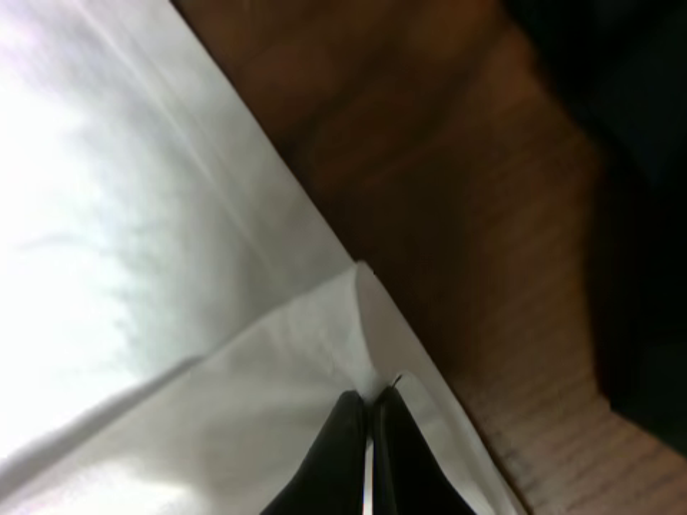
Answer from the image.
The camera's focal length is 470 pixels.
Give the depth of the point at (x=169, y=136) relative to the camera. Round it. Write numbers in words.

Thirteen centimetres

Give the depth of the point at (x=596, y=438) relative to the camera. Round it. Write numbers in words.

Twelve centimetres

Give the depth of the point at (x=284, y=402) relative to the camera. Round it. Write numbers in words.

Twelve centimetres

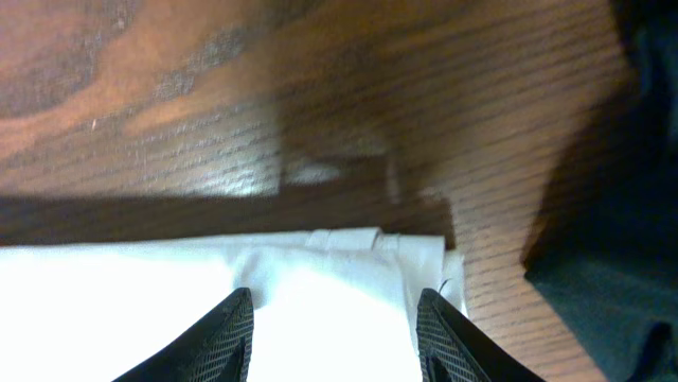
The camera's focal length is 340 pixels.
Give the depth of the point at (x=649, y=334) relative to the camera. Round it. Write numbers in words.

Eleven centimetres

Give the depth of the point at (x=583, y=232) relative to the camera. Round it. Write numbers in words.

Nine centimetres

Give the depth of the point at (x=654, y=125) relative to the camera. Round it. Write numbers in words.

Nine centimetres

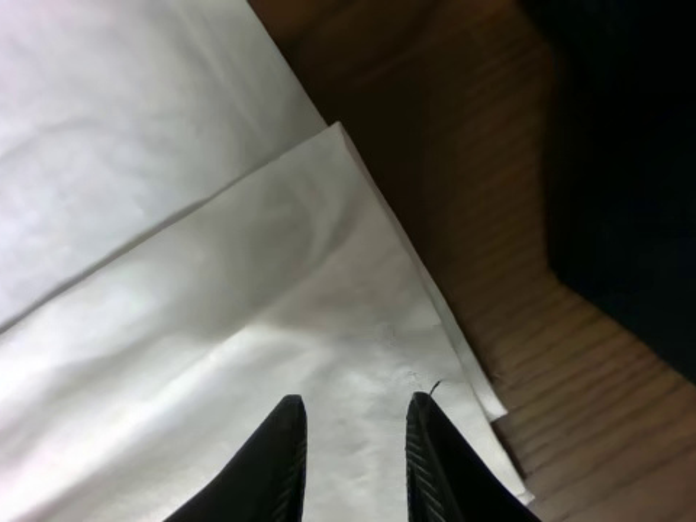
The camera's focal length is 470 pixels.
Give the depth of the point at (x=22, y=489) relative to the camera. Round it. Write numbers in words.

Fifteen centimetres

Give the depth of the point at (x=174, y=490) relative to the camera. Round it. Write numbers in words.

Fifteen centimetres

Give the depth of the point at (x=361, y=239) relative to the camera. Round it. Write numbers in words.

Fourteen centimetres

